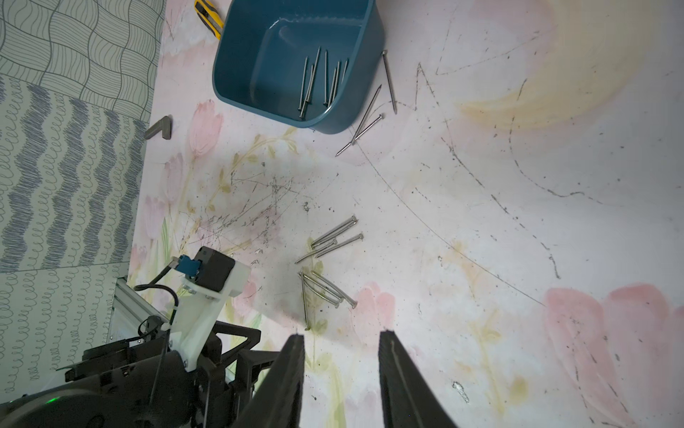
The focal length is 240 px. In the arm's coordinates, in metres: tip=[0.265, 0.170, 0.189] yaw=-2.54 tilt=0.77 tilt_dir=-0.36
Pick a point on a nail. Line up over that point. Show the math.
Nail: pixel (385, 49)
Where the gripper would land: (423, 284)
Offset right in the image ≈ -0.031 m
Offset up in the image ≈ 0.254 m
Image right, in the arm's axes = (cos(yaw), sin(yaw)) = (cos(-2.54), sin(-2.54)) = (-0.824, -0.566)
Image up, in the arm's axes = (-sin(yaw), cos(yaw)) = (0.566, -0.824)
Move = offset right · image right + offset up · image up = -0.031 · (-0.824, -0.566) + 0.254 · (0.566, -0.824) = (0.169, -0.192) m
New position = tip + move = (0.265, 0.170) + (0.169, -0.192) = (0.434, -0.022) m
Length of the move = √(0.169² + (-0.192)²) = 0.256 m
Lined up already (within 0.02 m)? 0.256 ≥ 0.02, so no
